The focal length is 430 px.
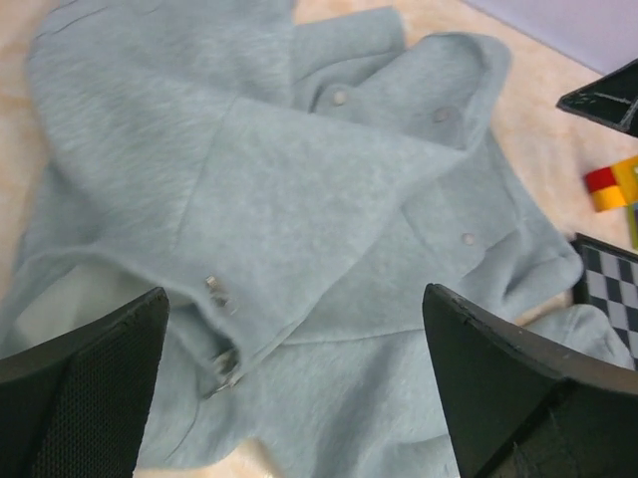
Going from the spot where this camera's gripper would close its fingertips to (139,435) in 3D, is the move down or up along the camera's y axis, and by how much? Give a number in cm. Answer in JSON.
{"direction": "down", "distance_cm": 3.6}

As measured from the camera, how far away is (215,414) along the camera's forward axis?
304 mm

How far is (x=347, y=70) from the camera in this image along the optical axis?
48.3 centimetres

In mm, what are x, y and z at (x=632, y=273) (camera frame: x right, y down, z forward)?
(460, 50, 649)

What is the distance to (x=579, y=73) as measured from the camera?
79.1 centimetres

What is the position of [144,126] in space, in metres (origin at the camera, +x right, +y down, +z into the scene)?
(-0.128, -0.082, 0.308)

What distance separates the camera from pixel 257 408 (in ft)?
1.062

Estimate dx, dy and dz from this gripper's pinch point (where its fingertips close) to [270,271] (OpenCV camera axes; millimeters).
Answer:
(-32, 7, 195)

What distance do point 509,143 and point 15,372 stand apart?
0.669 meters

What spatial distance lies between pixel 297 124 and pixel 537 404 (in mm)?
286

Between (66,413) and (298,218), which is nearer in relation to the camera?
(66,413)

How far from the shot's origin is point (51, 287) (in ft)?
1.000

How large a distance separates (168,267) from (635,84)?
44.4 centimetres

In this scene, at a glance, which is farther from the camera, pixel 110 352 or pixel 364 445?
pixel 364 445

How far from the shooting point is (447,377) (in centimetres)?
12.7

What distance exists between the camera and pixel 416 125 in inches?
18.41

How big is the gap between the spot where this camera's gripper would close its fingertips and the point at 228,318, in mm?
153

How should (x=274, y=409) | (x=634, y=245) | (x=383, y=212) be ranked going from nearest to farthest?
(x=274, y=409) < (x=383, y=212) < (x=634, y=245)

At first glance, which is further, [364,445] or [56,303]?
[364,445]

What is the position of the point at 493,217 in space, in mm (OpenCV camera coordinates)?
(227, -28, 571)

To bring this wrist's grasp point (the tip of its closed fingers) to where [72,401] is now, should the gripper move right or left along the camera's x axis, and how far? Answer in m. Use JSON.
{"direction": "left", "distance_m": 0.042}

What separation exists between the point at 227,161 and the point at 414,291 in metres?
0.244

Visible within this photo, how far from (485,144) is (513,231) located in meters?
0.125

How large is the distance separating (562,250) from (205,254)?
0.465 m

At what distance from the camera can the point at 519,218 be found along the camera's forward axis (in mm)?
594

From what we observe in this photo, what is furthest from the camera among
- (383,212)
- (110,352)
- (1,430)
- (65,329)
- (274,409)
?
(383,212)

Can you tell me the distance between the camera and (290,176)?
34.0 centimetres
